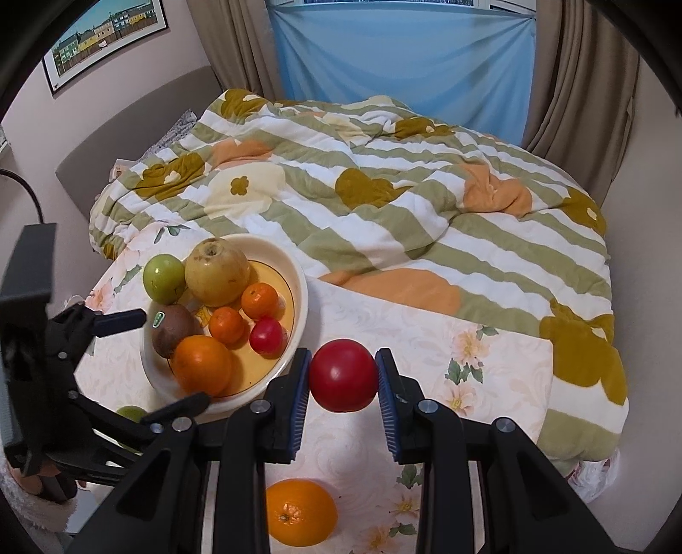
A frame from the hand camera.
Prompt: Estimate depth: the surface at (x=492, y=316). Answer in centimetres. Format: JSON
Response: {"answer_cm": 37.3}

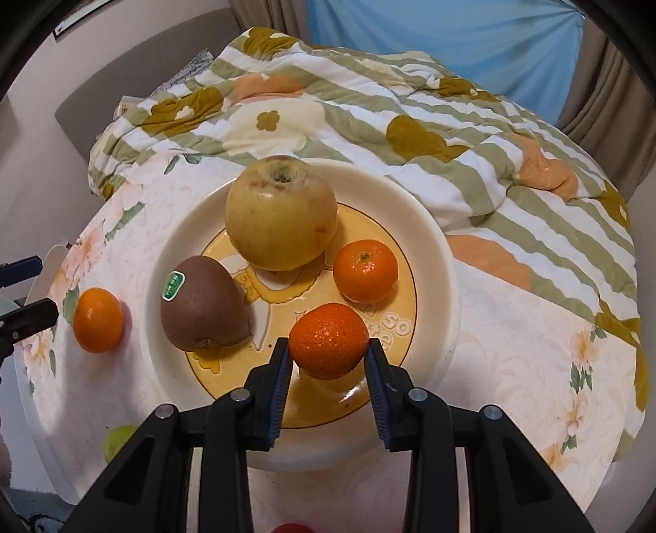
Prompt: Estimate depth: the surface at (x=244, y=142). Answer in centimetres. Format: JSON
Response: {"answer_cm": 57.7}

